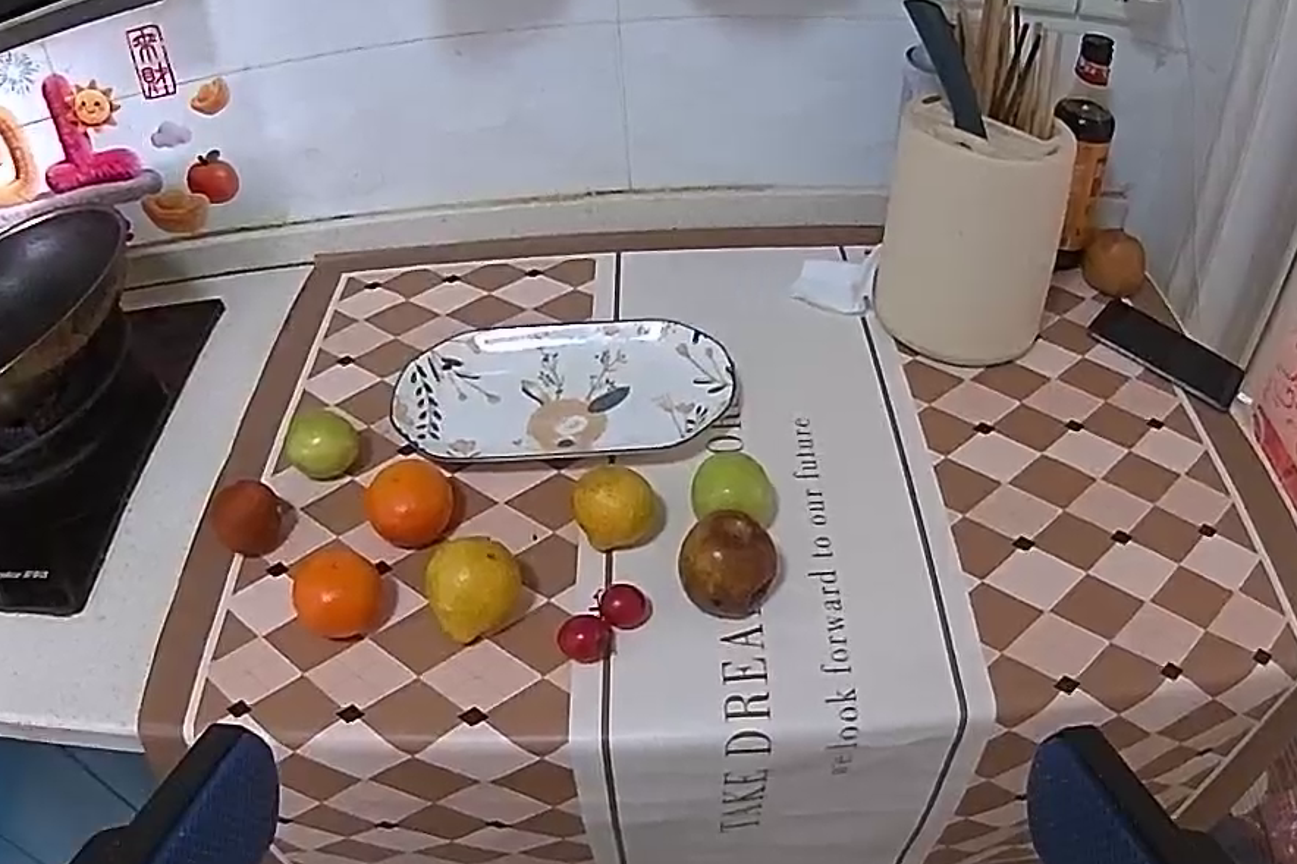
Prompt: With the origin at the lemon at (615, 505) and x increasing to the left in the image, is the phone at (1165, 354)'s x coordinate negative or positive?
Response: negative

Prompt: Which way, right or left in the camera's view, would the brown fruit at (728, 564) move if kicked on the side turned away from the yellow pear at (471, 588)?
Response: left

Prompt: Claim one: the yellow pear at (471, 588) is bigger than the empty oval plate at (564, 390). Claim two: the empty oval plate at (564, 390) is bigger than the yellow pear at (471, 588). Which claim is false, claim one or claim two?
Response: claim one

Prompt: If the image were cropped to keep only x < width / 2, would the phone at (1165, 354) be cut out?
Response: yes

